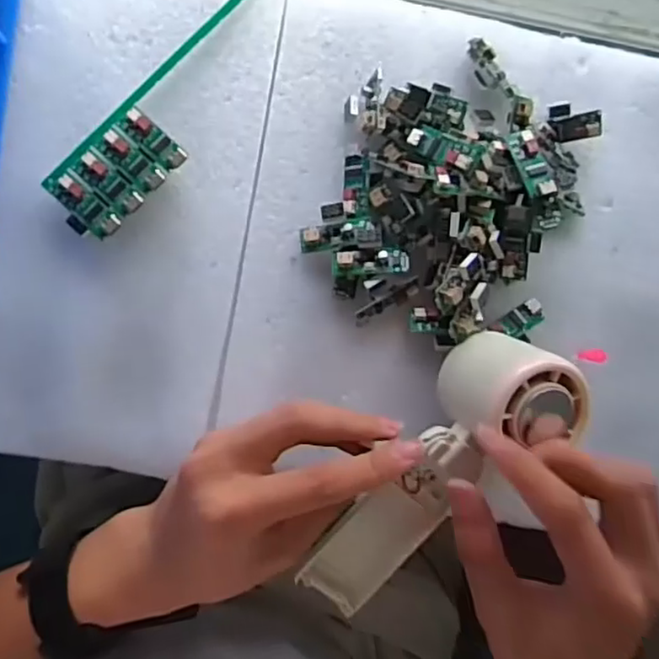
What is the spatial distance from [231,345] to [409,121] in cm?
15.0

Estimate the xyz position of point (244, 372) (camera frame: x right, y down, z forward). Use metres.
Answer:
(-0.045, 0.023, 0.349)

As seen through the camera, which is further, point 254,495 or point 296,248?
point 296,248

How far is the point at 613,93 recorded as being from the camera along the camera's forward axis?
381 mm

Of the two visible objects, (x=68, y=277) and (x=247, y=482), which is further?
(x=68, y=277)

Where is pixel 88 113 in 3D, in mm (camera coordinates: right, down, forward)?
(-125, -112, 342)

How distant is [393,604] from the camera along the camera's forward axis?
49.7cm

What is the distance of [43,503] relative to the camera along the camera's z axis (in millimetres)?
571

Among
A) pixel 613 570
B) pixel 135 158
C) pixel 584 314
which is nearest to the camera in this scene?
pixel 613 570

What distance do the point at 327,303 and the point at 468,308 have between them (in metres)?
0.074

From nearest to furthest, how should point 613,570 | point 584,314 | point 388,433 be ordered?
1. point 613,570
2. point 388,433
3. point 584,314

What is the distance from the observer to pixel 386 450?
0.948ft

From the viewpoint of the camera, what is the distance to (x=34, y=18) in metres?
0.343

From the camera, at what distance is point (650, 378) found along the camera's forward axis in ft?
1.214

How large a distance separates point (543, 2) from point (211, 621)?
434 mm

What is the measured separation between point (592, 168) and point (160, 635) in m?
0.364

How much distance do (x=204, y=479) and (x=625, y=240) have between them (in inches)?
10.45

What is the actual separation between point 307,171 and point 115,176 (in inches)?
3.88

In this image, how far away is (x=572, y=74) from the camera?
1.244 feet

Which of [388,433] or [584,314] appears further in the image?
[584,314]

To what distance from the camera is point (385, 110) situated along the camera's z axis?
0.349m

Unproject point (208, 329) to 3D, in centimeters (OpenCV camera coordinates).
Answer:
(-6.4, 0.0, 34.9)

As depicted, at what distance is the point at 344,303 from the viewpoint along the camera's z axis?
1.164 feet
